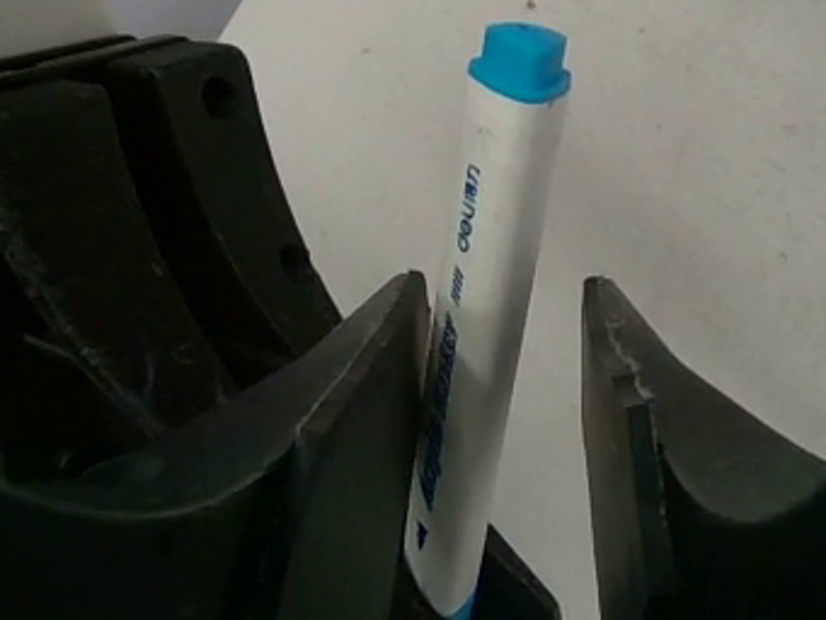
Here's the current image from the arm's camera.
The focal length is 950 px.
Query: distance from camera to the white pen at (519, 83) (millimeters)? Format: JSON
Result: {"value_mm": 111}
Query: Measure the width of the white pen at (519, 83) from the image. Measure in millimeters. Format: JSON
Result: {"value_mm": 12}
